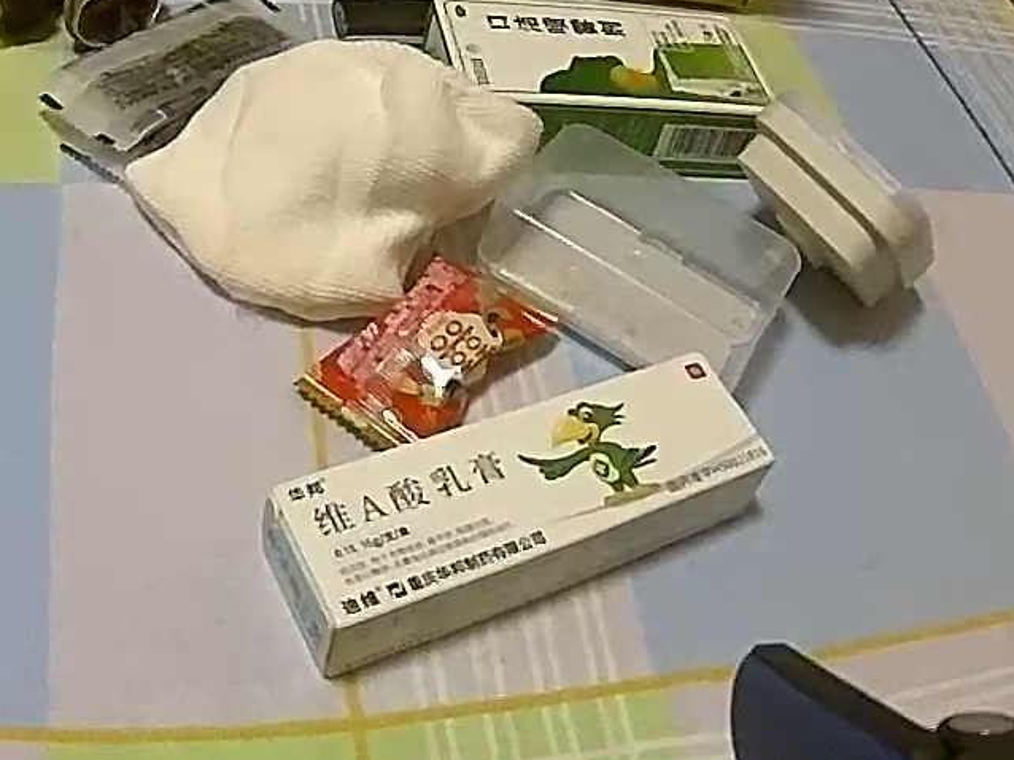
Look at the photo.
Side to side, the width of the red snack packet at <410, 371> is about 33 mm.
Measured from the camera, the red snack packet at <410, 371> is 314 mm away.
